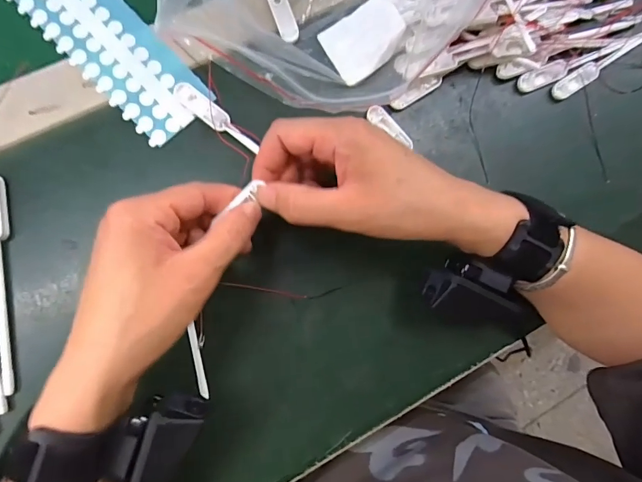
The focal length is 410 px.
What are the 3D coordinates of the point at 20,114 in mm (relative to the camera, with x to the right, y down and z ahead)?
(-207, -86, 294)

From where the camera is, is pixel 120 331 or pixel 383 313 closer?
pixel 120 331

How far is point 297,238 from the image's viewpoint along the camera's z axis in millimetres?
313

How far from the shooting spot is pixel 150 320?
20.5 cm

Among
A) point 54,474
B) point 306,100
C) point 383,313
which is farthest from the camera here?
point 383,313

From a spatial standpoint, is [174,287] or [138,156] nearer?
[174,287]

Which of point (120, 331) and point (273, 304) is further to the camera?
point (273, 304)

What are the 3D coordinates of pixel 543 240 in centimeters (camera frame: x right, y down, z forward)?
(13.1, 0.0, 23.5)

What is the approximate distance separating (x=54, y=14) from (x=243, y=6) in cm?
13.3

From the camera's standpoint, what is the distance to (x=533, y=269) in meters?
0.25

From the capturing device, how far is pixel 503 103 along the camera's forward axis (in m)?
0.34

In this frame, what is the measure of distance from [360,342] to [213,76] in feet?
0.74

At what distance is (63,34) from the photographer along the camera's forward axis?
306 millimetres

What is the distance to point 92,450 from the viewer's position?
0.20 metres

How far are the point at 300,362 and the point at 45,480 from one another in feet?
0.52

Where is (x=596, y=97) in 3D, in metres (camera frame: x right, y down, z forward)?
(0.229, -0.119, 0.337)

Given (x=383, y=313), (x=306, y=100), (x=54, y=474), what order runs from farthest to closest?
(x=383, y=313) > (x=306, y=100) > (x=54, y=474)

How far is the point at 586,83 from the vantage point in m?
0.34

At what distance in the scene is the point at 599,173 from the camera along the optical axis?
13.30 inches

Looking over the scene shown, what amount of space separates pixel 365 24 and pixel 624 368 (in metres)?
0.31

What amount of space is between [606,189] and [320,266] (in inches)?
9.86

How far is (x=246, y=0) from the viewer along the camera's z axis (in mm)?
317

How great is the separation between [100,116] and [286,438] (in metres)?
0.27
